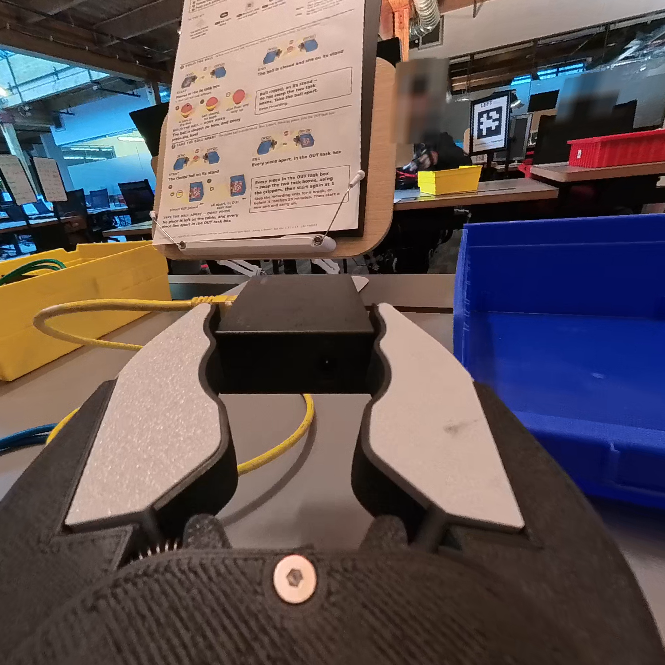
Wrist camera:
Prompt: Which is closer to where the photo was taken from, the yellow bin at (21, 318) or the black switch at (293, 337)? Tell me briefly.
Response: That's the black switch.

Prompt: Which is closer to where the photo was taken from, the spot at (199, 355) or the blue bin at (589, 364)? Tell me briefly.
Response: That's the spot at (199, 355).

Prompt: Which is closer to where the photo was taken from, the spot at (0, 492) or the spot at (333, 296)? Tell me briefly.
Response: That's the spot at (333, 296).

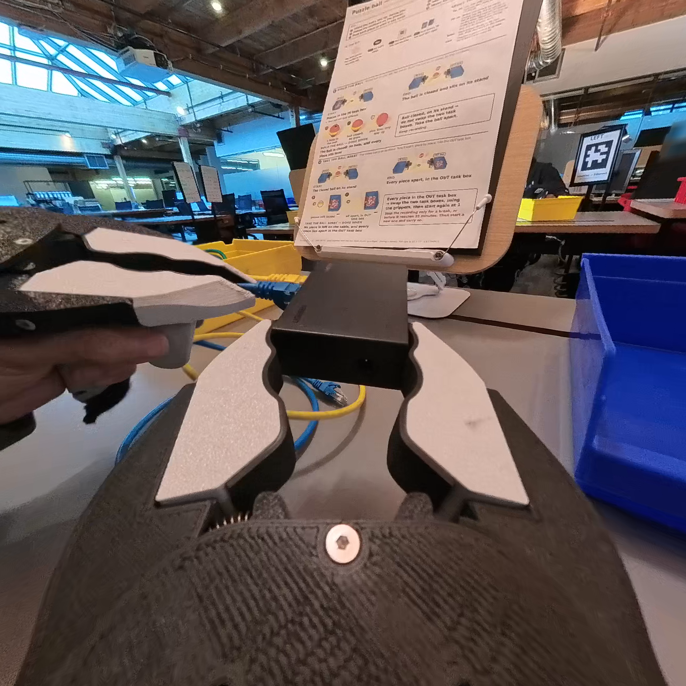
Prompt: Which is closer to where the photo was taken from, the yellow bin at (259, 256) or the wooden stand at (516, 179)? Tell me briefly.
Response: That's the wooden stand.

Prompt: Which is closer to where the photo was taken from, the spot at (243, 369) or the spot at (359, 115)? Tell me briefly.
Response: That's the spot at (243, 369).

Prompt: Which is closer to where the photo was taken from, the spot at (50, 117) or the spot at (212, 170)? Tell me briefly.
Response: That's the spot at (212, 170).

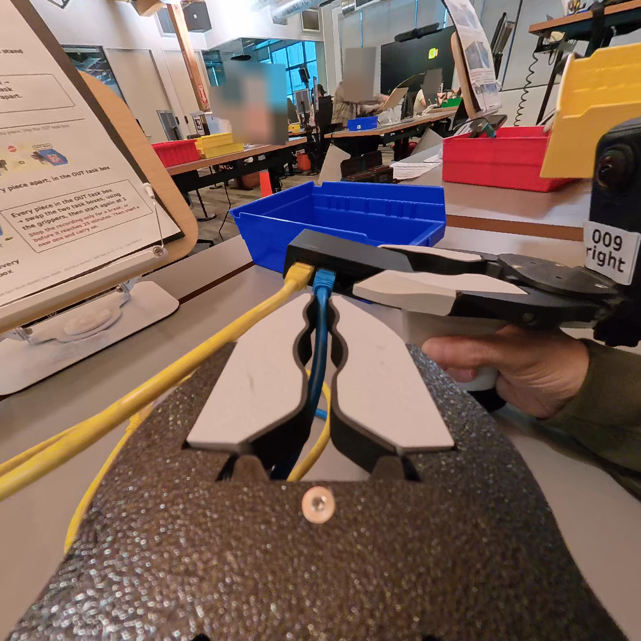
Prompt: Which is closer to where the photo was taken from, the grey table at (215, 312) or the spot at (637, 144)? Tell me briefly.
Response: That's the spot at (637, 144).

Prompt: Which is closer to where the photo was taken from, the blue plastic bin at (347, 208) or the spot at (513, 303)? Tell me briefly.
Response: That's the spot at (513, 303).

Prompt: Which is closer to where the photo was taken from, the spot at (506, 211) or the spot at (407, 324)? Tell me briefly.
Response: That's the spot at (407, 324).

